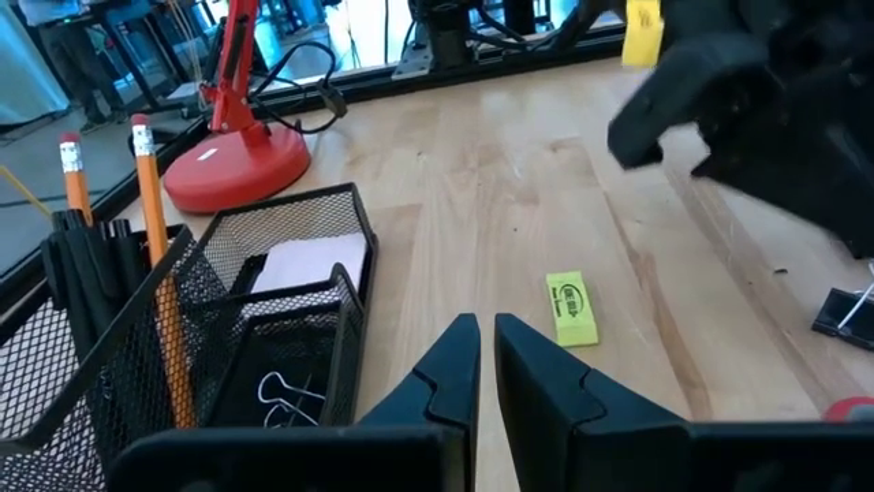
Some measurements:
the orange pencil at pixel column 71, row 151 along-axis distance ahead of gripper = 11 cm
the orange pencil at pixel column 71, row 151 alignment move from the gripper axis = left 18 cm / up 3 cm
